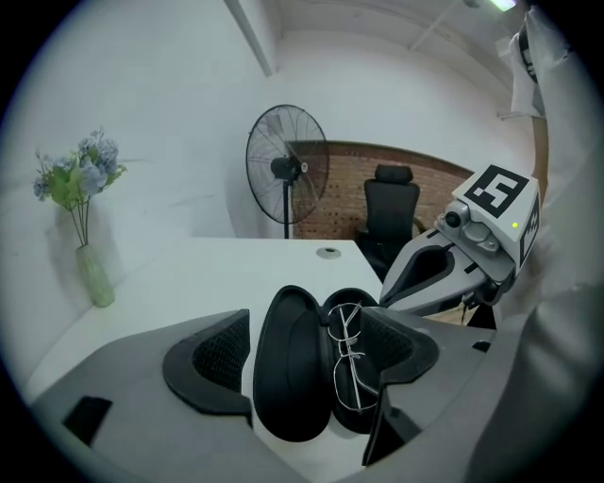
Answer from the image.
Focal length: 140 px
> Depth of the black office chair at (x=393, y=213) from the viewer, in inches?
44.8
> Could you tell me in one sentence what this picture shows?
A gripper reaches toward an open black case holding a pair of glasses, with a vase of blue flowers, another gripper, a large fan and a black office chair also in view.
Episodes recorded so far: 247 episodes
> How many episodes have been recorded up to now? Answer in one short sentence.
So far, 247 episodes have been recorded.
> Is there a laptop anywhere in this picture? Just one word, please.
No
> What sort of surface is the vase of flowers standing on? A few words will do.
A white tabletop
